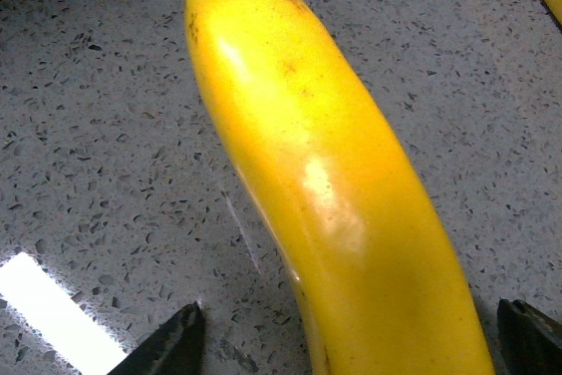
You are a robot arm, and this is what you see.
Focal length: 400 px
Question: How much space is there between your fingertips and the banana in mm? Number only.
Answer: 33

